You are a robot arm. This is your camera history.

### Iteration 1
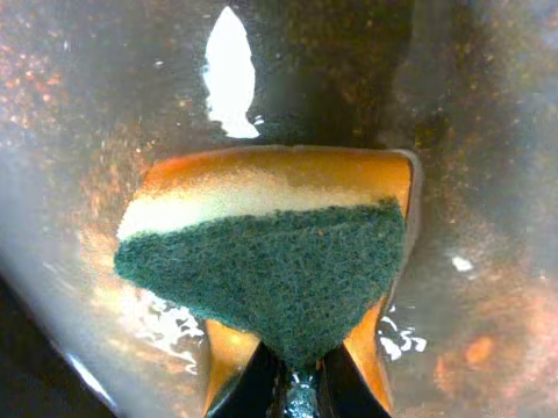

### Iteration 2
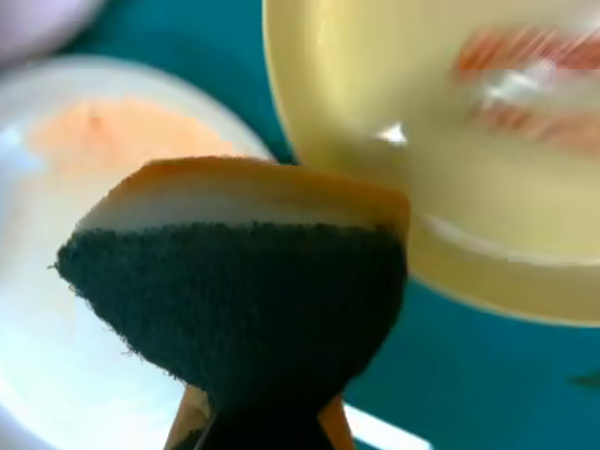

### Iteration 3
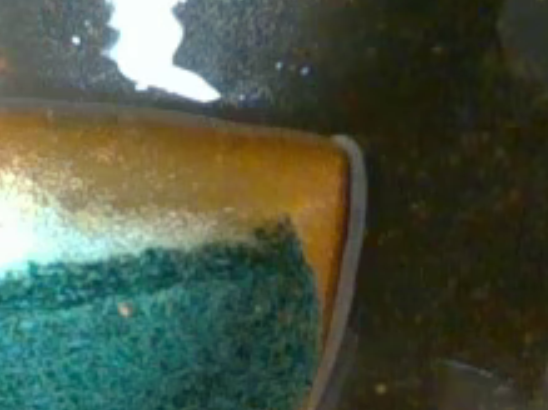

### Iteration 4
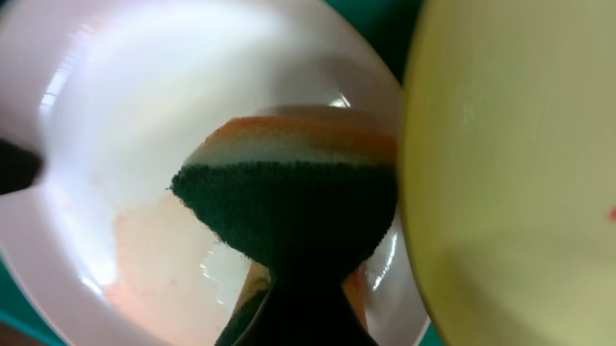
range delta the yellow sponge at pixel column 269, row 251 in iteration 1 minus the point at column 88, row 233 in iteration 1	-3 centimetres
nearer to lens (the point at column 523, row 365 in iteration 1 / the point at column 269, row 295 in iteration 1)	The point at column 269, row 295 in iteration 1
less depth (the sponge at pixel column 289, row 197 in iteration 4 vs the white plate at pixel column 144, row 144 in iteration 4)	The sponge
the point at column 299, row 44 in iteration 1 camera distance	7 centimetres
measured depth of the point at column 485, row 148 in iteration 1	8 centimetres
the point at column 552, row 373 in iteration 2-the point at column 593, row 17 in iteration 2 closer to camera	The point at column 593, row 17 in iteration 2
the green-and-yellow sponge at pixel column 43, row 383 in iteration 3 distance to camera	7 centimetres
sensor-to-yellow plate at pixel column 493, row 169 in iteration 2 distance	15 centimetres
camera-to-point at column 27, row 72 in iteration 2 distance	17 centimetres
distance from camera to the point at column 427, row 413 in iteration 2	17 centimetres
